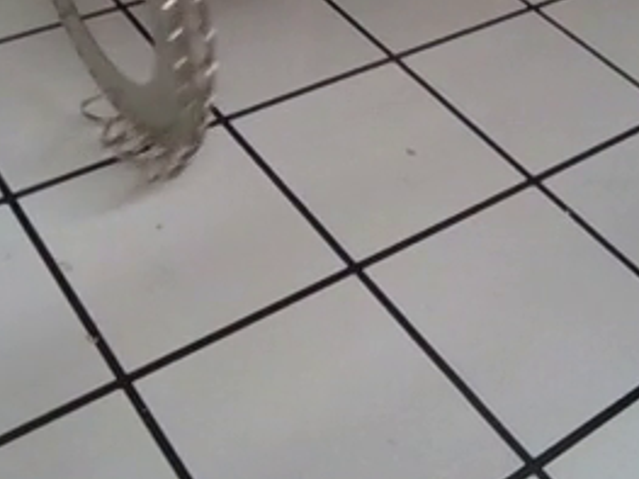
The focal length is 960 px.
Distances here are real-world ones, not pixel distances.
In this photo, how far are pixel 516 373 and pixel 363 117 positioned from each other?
0.145m

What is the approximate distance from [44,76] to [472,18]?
0.225m

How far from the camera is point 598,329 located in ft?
1.221

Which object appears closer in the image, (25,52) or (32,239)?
(32,239)

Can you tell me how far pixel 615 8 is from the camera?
1.735 ft

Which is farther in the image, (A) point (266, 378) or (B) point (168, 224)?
(B) point (168, 224)

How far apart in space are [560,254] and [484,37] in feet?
0.492

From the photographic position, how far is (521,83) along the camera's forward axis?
47.2 cm

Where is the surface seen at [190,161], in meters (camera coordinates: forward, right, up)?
(0.411, -0.055, 0.034)

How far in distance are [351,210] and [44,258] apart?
12.3cm

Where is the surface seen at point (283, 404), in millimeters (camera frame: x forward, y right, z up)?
(336, -12, -55)

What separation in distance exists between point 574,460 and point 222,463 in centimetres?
11.8

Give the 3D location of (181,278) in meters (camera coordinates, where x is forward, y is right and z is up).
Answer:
(0.368, -0.052, -0.014)

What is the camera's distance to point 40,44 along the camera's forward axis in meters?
0.453

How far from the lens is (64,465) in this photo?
0.313 meters

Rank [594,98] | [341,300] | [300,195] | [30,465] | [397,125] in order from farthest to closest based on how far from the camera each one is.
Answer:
[594,98] → [397,125] → [300,195] → [341,300] → [30,465]

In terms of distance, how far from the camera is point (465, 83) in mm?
467

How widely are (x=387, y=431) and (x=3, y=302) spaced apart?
0.474ft

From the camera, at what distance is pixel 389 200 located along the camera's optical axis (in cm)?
40.7

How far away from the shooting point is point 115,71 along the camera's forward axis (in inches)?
16.15

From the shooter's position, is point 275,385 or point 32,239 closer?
point 275,385

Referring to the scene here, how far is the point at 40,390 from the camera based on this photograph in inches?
12.99

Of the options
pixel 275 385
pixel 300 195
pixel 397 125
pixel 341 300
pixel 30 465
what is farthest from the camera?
pixel 397 125
